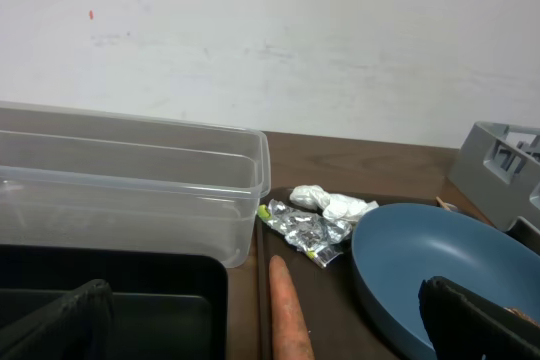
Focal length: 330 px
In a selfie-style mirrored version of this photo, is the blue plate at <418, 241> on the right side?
No.
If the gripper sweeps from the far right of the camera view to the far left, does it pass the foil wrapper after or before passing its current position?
Before.
